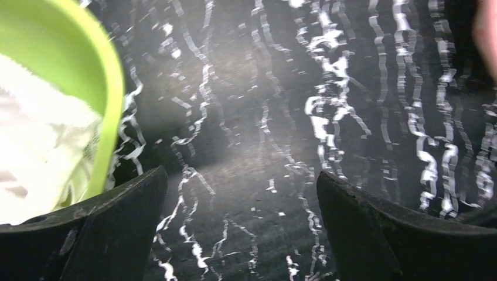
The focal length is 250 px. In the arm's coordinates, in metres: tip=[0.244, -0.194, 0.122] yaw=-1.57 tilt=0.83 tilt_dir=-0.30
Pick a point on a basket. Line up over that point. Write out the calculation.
Basket: pixel (108, 132)
Going straight down, the gripper lands at: (210, 152)
Gap right in the image ≈ -0.073 m
Gap up in the image ≈ 0.025 m
Image right, in the arm's axes = (cos(yaw), sin(yaw)) = (cos(-1.57), sin(-1.57)) = (0.001, -1.000)
Image up, in the arm's axes = (-sin(yaw), cos(yaw)) = (1.000, 0.001)
Move = gap right × image right + gap up × image up = -0.073 × (0.001, -1.000) + 0.025 × (1.000, 0.001) = (0.025, 0.073) m
New position = tip + move = (0.244, -0.194) + (0.025, 0.073) = (0.269, -0.121) m
Distance to move = √(0.025² + 0.073²) = 0.077 m
Lined up before the move (within 0.02 m)? 0.077 ≥ 0.02, so no
